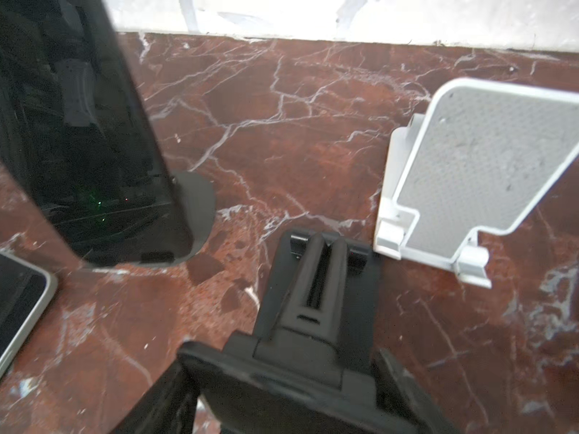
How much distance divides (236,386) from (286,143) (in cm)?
19.4

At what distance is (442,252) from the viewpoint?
0.529ft

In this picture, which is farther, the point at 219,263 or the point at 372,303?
the point at 219,263

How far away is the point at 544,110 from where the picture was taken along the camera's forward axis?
10.9 cm

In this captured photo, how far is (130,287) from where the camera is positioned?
0.579 feet

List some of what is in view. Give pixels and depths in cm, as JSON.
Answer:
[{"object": "bare white stand", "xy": [489, 169], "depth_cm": 12.8}]

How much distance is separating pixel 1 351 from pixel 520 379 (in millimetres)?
322

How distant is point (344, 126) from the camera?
0.232m

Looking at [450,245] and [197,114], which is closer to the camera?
[450,245]

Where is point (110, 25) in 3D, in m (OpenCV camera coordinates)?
(-0.063, -0.063, 0.085)

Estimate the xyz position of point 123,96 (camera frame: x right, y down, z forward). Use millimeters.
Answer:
(-65, -44, 94)

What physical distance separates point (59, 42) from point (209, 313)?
0.484ft

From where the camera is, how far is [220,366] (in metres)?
0.063

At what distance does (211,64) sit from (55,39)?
0.745 ft

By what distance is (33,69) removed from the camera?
0.282 feet

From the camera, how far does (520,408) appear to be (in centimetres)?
13.8

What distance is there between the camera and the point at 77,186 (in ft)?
0.377

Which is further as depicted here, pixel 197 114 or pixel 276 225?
pixel 197 114
